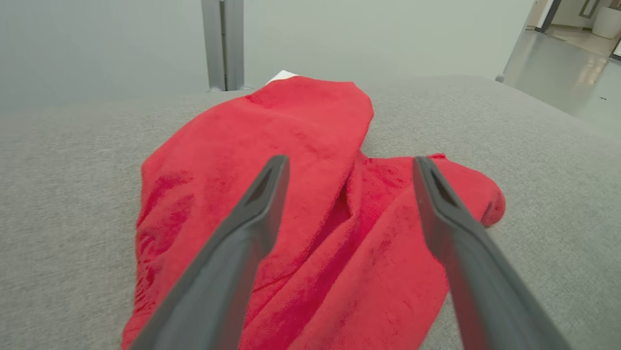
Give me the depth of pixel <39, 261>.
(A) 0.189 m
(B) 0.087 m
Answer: A
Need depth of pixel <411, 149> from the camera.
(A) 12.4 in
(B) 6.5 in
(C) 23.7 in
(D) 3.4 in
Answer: A
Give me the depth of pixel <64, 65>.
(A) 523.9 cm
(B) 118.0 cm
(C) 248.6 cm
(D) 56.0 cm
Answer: D
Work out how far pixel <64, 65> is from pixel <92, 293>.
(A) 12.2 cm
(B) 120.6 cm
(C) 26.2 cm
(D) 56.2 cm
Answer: D
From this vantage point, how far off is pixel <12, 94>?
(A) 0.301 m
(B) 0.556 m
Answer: B
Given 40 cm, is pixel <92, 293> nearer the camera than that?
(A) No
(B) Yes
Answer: B
